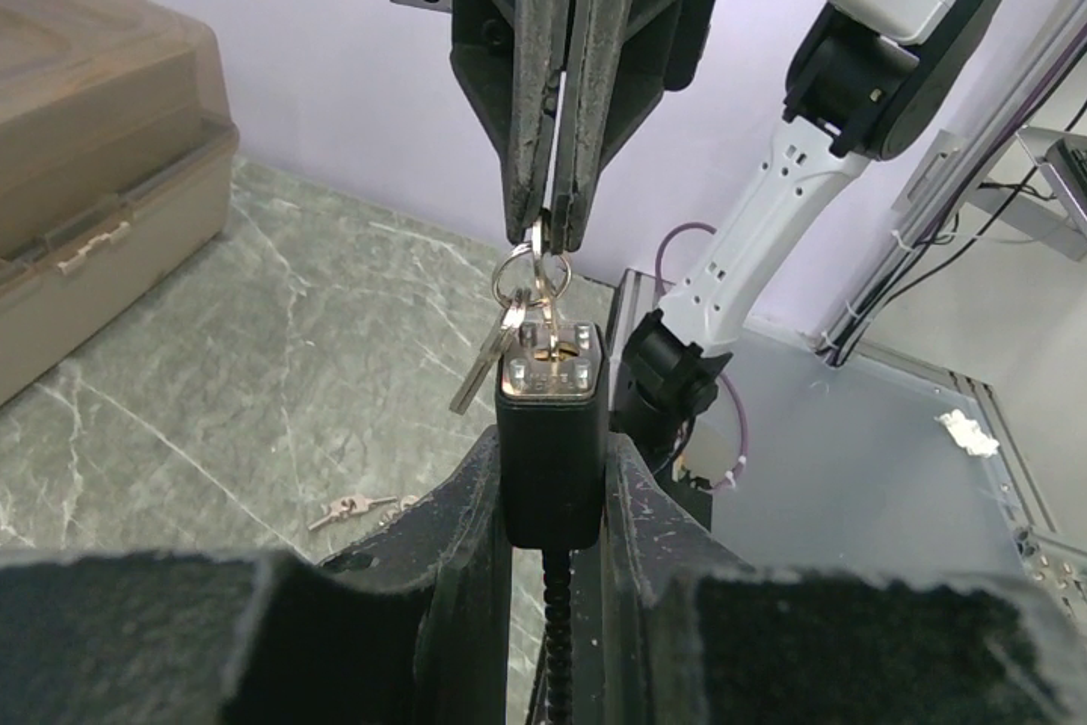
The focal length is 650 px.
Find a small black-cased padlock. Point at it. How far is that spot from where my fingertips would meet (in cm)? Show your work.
Where the fingertips would meet: pixel (566, 443), depth ≈ 14.9 cm
Small black-cased padlock: pixel (553, 391), depth ≈ 11.3 cm
Forward = object depth − fingertip depth = 11.3 − 14.9 = -3.6 cm
Right of the fingertips ≈ -0.1 cm
Down from the fingertips ≈ -1.3 cm
Distance = √(forward² + right² + down²) = √((-3.6)² + (-0.1)² + (-1.3)²) = 3.8 cm
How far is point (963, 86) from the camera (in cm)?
69.1
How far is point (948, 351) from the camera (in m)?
1.014
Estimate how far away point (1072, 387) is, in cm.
103.9
